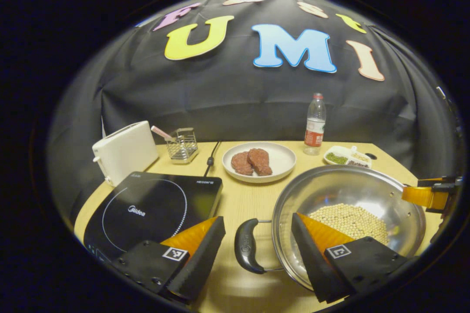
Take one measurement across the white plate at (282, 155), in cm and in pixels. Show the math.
Actual span ≈ 21.6 cm
Opposite edges: (222, 162), (295, 162)
Span in the image = 295 - 222 = 73 px
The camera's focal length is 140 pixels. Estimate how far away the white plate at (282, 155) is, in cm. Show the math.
Distance from the camera = focal length · actual span / span in the image = 140 · 21.6 / 73 = 41.4 cm
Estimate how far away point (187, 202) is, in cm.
21.4
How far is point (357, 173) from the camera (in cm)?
23.5
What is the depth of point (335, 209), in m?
0.23
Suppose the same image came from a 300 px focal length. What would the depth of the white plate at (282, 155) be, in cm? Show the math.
Distance from the camera = focal length · actual span / span in the image = 300 · 21.6 / 73 = 88.8 cm
